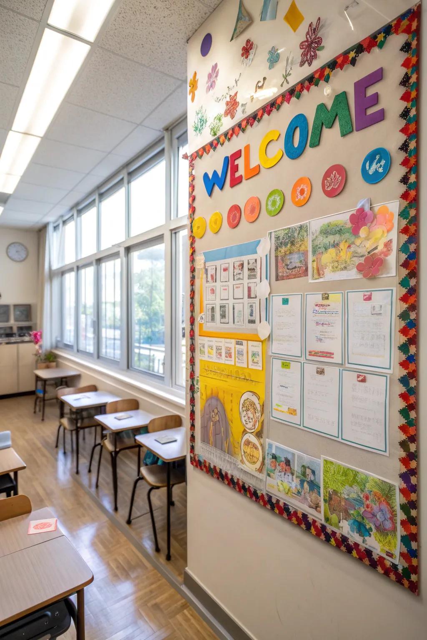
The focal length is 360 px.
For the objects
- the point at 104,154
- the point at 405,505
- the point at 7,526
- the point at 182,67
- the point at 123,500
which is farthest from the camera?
the point at 104,154

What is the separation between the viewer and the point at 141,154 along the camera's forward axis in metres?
4.09

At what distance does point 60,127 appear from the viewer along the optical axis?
339 cm

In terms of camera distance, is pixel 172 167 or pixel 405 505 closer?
pixel 405 505

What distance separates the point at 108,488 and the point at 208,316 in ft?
7.80

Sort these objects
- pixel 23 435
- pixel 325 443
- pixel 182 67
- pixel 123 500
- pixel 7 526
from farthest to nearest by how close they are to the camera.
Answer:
pixel 23 435 > pixel 123 500 > pixel 182 67 > pixel 7 526 > pixel 325 443

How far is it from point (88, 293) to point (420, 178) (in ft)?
18.6

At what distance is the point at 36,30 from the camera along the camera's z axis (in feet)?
7.09

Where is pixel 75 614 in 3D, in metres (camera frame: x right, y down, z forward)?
(-0.55, 1.17, 1.44)

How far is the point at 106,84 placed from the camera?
2748mm

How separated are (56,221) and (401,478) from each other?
7.38 m

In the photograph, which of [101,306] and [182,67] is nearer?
[182,67]

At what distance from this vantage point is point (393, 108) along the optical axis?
3.72 ft

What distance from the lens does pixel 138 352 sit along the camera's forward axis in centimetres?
451

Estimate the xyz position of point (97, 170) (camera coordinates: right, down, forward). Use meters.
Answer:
(-1.45, -1.88, 4.54)

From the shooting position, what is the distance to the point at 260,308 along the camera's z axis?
162cm

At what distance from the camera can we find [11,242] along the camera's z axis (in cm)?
756

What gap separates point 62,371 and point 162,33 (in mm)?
5137

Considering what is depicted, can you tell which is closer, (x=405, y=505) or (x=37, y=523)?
(x=405, y=505)

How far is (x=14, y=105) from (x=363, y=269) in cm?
319

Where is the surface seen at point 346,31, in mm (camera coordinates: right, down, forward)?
(462, -1000, 1257)

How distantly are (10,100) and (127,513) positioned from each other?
3.47 meters

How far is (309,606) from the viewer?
4.64ft
